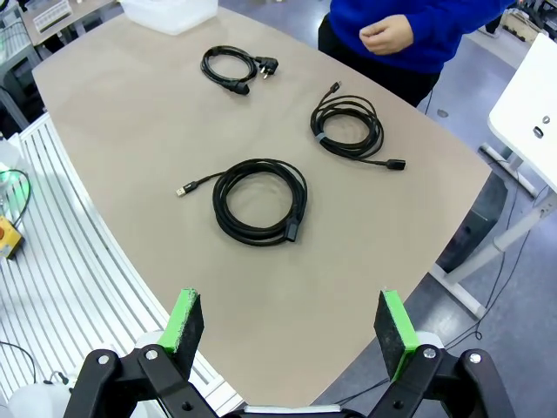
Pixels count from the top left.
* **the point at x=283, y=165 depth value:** 20 inches.
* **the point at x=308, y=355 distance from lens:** 15 inches.
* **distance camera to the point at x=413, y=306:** 49 inches.
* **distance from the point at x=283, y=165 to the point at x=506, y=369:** 55 inches.
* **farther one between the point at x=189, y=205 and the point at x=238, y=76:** The point at x=238, y=76.
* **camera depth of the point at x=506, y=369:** 42 inches.
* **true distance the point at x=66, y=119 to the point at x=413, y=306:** 55 inches.
